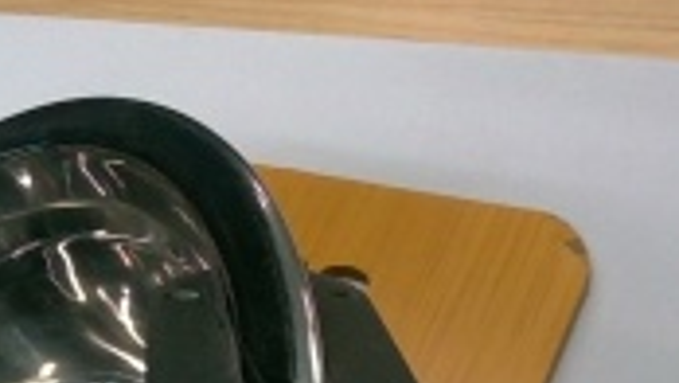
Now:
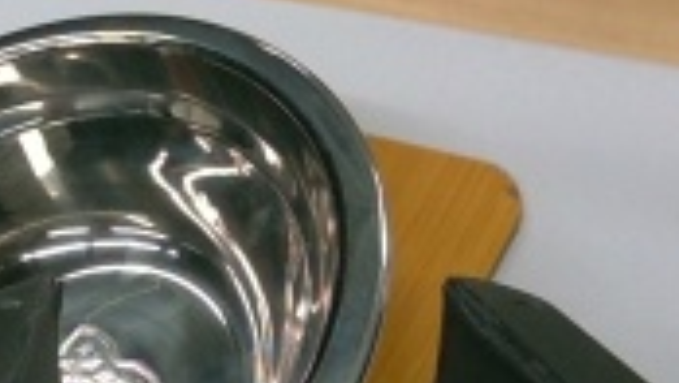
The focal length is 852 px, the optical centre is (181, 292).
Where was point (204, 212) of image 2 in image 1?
hidden
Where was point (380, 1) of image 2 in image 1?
[411, 16]
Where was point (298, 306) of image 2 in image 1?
out of view
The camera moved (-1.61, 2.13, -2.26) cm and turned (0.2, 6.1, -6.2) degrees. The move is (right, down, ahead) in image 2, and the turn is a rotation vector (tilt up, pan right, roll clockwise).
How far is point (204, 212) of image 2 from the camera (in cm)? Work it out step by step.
Match in image 1: hidden, so can't triangulate
Depth by eye ≈ 17.7 cm
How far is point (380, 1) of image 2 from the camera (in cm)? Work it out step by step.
Match in image 1: (411, 16)
Lens distortion: small
With the camera's turn undone = (411, 16) rotated by (-0.2, -6.1, 6.2) degrees = (343, 47)
Shift in y = 47 - 1 = 46 px
Pixels from centre = 47 - 292 = -245 px
Depth = (focal length · move down - pixels from centre · move ahead) / shift = (852 · 2.13 - (-245) · (-2.26)) / 46 = (1814.76 - 553.7) / 46 = 1261.06 / 46 = 27.4 cm
